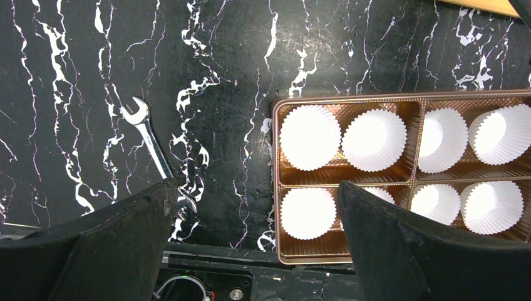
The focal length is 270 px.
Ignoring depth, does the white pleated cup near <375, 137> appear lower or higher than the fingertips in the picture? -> higher
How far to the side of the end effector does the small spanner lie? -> 0.148m to the left
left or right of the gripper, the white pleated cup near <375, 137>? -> right
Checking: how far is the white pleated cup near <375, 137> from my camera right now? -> 0.313m
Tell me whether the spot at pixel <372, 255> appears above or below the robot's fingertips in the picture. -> below
